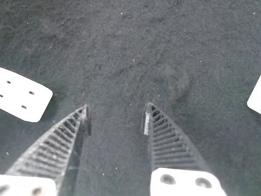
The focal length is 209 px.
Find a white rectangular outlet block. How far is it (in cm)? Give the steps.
Pixel: (16, 94)
Opposite edges: (5, 110), (23, 76)
Apparent size = √((23 − 5)² + (110 − 76)²) = 38 px
Real size ≈ 3.0 cm
Depth = focal length × real size / apparent size = 209 × 3.0 / 38 = 16.5 cm
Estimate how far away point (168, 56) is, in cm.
18.5
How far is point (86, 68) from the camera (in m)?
0.185
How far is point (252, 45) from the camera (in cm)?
18.4
